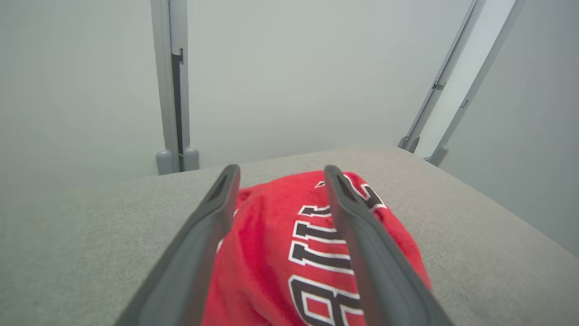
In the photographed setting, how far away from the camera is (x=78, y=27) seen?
1.293 ft

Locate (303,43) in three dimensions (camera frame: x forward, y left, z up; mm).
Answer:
(625, -41, 325)

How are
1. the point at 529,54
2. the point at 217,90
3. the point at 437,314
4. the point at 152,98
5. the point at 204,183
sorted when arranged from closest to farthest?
the point at 437,314 < the point at 204,183 < the point at 152,98 < the point at 217,90 < the point at 529,54

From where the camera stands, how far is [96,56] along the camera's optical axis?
0.431m

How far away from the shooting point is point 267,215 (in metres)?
0.162

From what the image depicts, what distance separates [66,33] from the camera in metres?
0.390

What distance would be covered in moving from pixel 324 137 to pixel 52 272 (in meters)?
0.780

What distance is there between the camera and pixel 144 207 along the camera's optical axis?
0.278m

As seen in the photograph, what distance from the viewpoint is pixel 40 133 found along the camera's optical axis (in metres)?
0.448

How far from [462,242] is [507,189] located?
2.774 ft

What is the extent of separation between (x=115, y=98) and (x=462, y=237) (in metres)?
0.714

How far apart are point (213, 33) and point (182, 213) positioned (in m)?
0.432

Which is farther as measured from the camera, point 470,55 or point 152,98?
point 470,55

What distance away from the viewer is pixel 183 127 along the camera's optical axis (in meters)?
0.595

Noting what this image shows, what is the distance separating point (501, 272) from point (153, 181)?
0.505 metres

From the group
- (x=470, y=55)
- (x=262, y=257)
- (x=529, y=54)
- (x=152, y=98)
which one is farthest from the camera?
(x=470, y=55)

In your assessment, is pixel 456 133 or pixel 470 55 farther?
pixel 456 133

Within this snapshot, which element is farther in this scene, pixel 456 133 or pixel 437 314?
pixel 456 133

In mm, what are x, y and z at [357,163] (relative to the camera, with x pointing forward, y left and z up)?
(478, -147, -11)

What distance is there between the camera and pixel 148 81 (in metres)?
0.499

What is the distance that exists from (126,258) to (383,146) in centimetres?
59.7

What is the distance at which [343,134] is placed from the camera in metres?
0.901

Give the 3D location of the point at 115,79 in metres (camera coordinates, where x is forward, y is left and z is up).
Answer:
(0.466, 0.374, 0.172)
